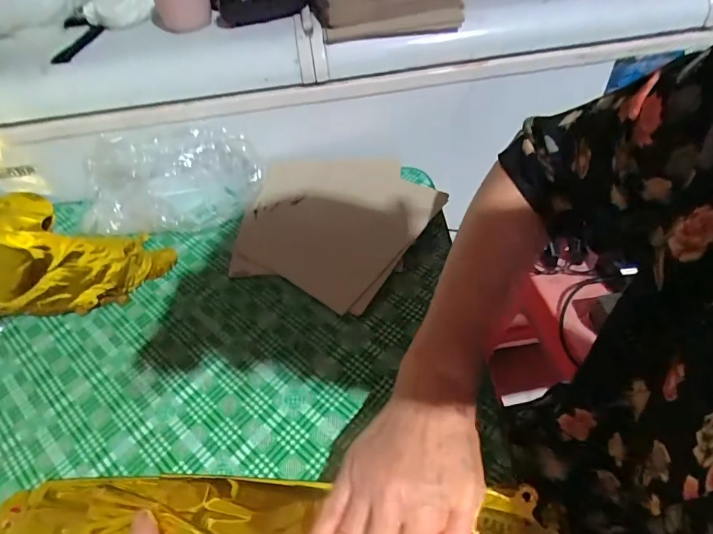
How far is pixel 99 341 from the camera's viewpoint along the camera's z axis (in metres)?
0.43

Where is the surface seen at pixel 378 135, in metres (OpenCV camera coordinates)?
(0.031, -0.187, 0.614)

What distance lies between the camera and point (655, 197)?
11.09 inches

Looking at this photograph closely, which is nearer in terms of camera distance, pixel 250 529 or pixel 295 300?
pixel 250 529

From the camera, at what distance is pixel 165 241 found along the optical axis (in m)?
0.52

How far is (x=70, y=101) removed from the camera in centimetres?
50.2

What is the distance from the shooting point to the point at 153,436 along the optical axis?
0.36 metres

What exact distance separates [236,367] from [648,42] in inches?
24.82

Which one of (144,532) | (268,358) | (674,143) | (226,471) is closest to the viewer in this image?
(674,143)

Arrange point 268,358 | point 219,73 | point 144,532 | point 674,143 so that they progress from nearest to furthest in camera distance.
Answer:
point 674,143
point 144,532
point 268,358
point 219,73

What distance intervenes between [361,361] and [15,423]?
310 mm

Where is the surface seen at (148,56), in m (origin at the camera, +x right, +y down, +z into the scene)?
(-0.247, -0.250, 0.512)

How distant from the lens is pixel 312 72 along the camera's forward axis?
1.731 ft

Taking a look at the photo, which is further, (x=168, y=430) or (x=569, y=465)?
(x=168, y=430)

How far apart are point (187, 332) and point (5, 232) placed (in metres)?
0.31

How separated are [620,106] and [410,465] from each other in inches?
10.87

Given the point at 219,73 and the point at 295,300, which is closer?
the point at 295,300

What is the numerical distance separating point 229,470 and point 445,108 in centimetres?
49.6

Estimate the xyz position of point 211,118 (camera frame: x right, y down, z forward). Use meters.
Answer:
(-0.183, -0.188, 0.544)

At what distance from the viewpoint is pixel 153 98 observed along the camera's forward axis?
51.2cm

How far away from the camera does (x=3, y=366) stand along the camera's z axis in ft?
1.39

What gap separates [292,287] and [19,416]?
0.27 m

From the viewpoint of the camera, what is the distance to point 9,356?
0.43 metres
